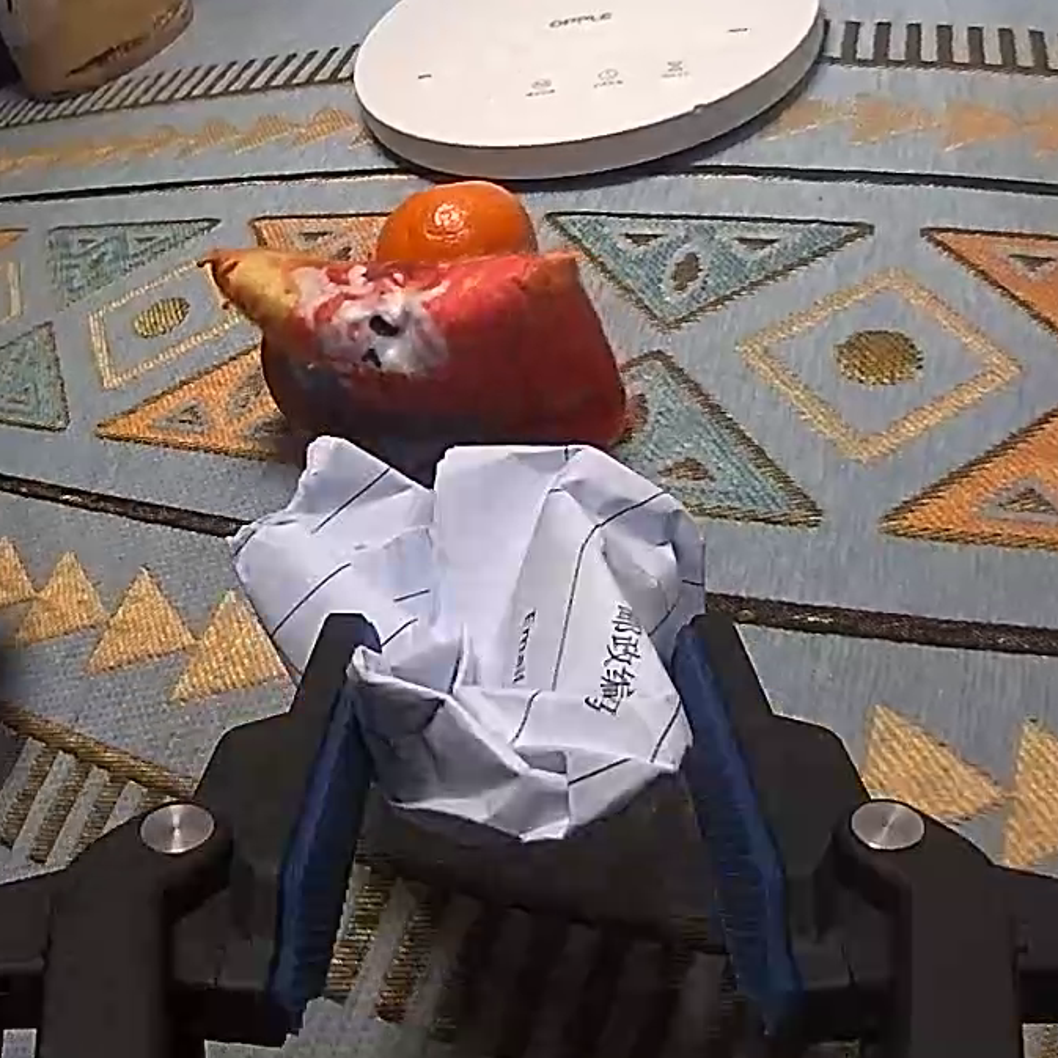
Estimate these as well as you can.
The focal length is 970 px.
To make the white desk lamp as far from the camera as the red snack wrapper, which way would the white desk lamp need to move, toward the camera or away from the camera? toward the camera
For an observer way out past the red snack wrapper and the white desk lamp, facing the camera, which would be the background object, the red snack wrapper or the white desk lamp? the red snack wrapper
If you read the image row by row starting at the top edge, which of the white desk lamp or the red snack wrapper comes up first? the white desk lamp
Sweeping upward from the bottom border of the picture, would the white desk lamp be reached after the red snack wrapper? yes
